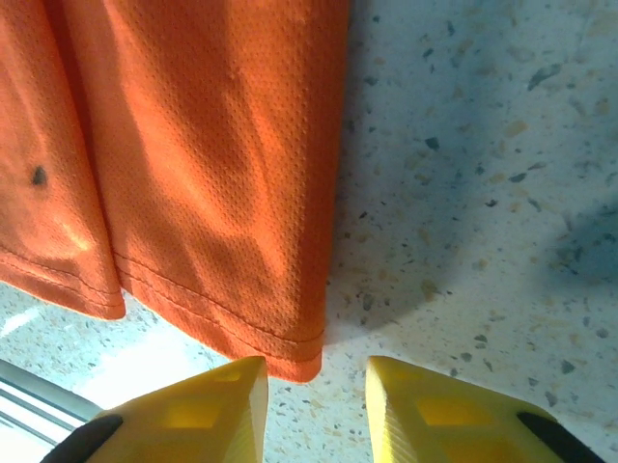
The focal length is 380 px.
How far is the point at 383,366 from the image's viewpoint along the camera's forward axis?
8.2 centimetres

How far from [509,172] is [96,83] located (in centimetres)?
10.2

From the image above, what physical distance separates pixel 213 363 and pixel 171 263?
4.6 cm

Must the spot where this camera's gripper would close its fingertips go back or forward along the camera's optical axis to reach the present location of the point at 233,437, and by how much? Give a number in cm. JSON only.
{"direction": "back", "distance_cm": 3.4}

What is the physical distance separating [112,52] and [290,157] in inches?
2.09

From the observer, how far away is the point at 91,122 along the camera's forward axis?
0.345 ft

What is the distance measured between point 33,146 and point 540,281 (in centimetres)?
13.7

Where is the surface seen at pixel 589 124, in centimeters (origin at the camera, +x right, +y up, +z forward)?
(4.8, 1.9, 6.4)

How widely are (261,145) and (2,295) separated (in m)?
0.19

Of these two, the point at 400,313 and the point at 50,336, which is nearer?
the point at 400,313

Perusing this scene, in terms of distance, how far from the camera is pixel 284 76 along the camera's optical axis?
0.241 ft

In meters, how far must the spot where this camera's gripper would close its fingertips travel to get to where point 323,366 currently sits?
0.02

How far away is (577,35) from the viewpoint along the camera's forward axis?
0.06m

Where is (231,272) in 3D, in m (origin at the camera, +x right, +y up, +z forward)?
(-0.022, -0.010, 0.103)

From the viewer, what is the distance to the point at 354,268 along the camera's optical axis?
96 millimetres

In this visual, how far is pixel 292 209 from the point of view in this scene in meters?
0.08

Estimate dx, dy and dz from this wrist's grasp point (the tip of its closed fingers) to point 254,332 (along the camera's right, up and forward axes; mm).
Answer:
(-17, 8, 10)

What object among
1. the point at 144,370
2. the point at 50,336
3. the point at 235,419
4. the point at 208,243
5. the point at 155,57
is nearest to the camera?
the point at 235,419

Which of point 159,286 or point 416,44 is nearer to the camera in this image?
point 416,44

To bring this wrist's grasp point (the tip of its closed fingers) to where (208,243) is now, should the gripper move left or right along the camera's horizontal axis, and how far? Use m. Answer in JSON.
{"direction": "left", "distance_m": 0.030}

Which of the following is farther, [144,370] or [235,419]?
[144,370]

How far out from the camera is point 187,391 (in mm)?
72

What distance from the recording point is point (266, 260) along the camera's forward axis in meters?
0.09

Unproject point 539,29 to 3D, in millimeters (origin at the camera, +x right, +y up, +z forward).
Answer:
(38, 34, 62)

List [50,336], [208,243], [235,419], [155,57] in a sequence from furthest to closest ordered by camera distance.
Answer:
[50,336]
[208,243]
[155,57]
[235,419]

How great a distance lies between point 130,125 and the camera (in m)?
0.10
